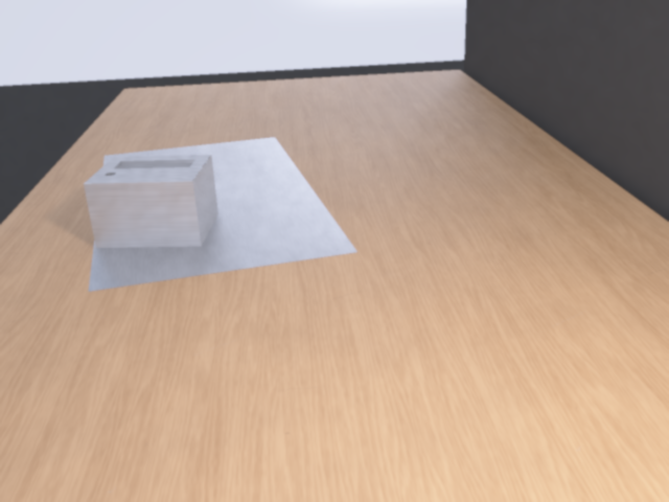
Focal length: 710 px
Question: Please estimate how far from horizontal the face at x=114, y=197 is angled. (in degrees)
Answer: 90

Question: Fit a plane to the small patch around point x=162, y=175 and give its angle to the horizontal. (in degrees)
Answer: 0

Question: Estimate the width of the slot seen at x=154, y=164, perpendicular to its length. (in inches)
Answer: 1.0

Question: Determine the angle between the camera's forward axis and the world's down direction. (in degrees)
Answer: 66

